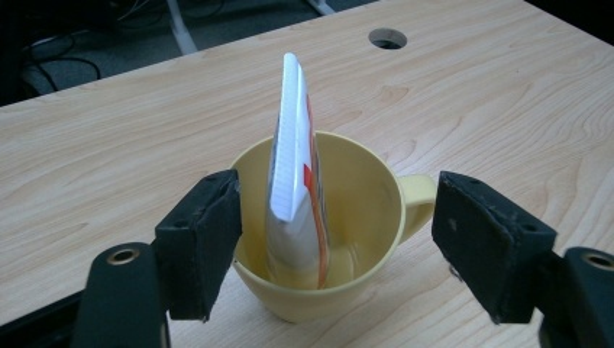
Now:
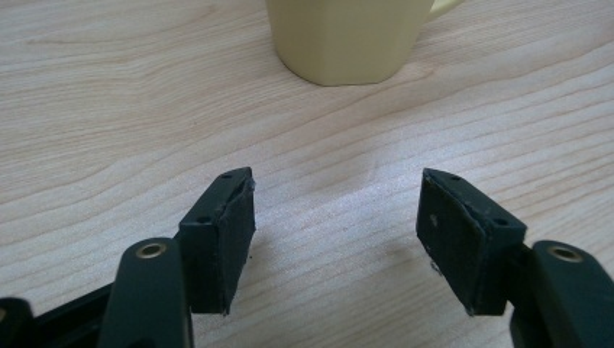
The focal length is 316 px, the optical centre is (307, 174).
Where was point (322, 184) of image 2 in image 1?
out of view
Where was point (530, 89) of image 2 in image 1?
[445, 298]
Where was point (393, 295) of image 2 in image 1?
out of view
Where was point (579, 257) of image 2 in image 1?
on the gripper
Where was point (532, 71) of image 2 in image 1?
[446, 278]
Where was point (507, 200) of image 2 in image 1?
out of view
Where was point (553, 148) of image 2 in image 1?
out of view
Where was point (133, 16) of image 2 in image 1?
hidden
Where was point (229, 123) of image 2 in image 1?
out of view
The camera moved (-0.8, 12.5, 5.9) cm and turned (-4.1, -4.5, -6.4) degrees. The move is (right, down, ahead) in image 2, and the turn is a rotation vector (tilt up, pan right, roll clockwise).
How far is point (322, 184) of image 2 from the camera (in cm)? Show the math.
In image 1: out of view, so can't triangulate
Depth by eye ≈ 12.5 cm
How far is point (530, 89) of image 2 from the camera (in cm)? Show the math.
In image 1: (445, 298)
Lens distortion: small
With the camera's turn undone = (445, 298) rotated by (4.1, 4.5, 6.4) degrees = (458, 293)
Shift in y = 293 - 89 = 204 px
Pixels from centre = 293 - 174 = 119 px
Depth = (focal length × move down - pixels from centre × move ahead) / shift = (316 × 12.5 - 119 × 5.9) / 204 = (3950 - 702.1) / 204 = 3247.9 / 204 = 15.9 cm
